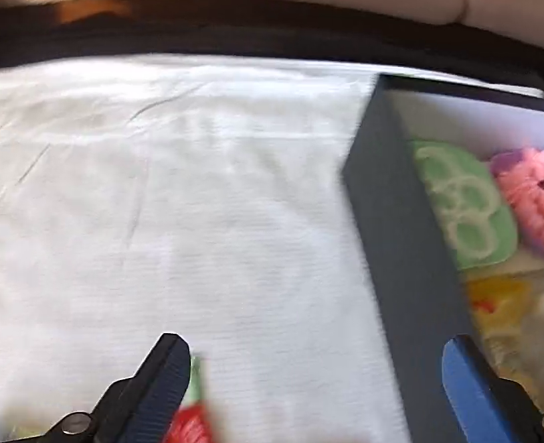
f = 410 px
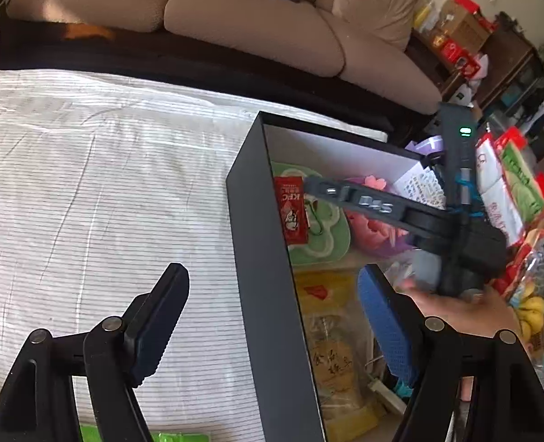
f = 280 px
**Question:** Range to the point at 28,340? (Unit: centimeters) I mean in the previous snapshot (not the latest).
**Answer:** 26.7 centimetres

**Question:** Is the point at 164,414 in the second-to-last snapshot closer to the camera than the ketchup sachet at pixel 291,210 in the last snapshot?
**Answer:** yep

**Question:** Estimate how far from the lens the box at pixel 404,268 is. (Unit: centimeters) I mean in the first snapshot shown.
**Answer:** 26.6 centimetres

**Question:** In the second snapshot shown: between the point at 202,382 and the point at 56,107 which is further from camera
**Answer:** the point at 56,107

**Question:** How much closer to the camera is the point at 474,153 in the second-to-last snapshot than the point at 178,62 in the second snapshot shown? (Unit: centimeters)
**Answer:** 40.6 centimetres

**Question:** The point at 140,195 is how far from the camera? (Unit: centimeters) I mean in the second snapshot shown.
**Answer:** 29.7 centimetres

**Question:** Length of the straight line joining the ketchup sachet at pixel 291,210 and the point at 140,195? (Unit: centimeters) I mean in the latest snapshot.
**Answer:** 17.4 centimetres

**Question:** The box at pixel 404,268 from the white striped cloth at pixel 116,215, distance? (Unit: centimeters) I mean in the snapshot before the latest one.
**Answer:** 23.5 centimetres

